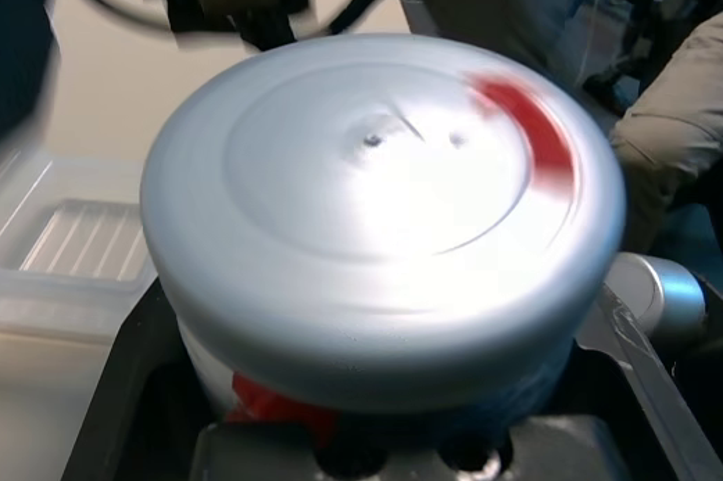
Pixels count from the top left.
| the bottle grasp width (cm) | 6.0 |
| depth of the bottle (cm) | 6.7 |
